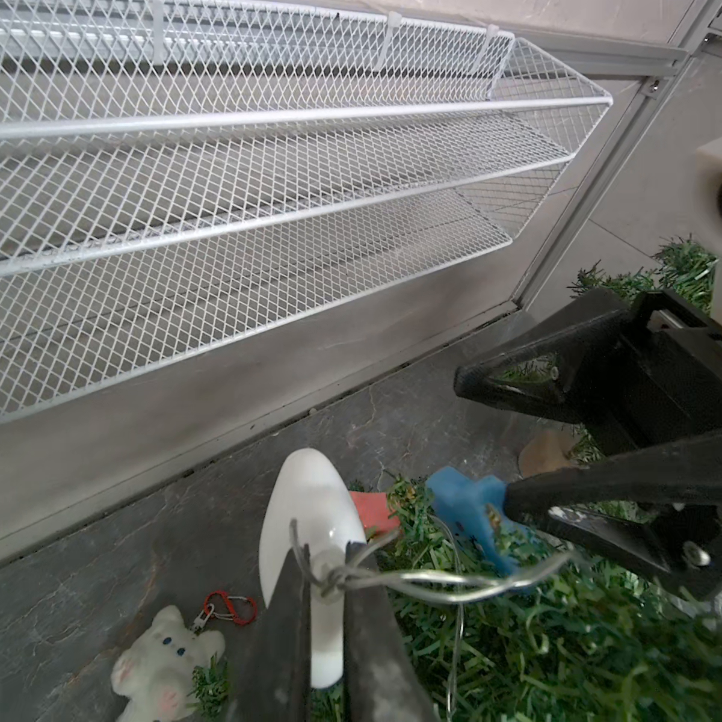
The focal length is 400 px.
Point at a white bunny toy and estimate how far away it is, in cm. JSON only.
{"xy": [151, 678], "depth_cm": 32.3}
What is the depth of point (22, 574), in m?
0.384
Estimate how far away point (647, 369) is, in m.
0.171
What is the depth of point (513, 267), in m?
0.756
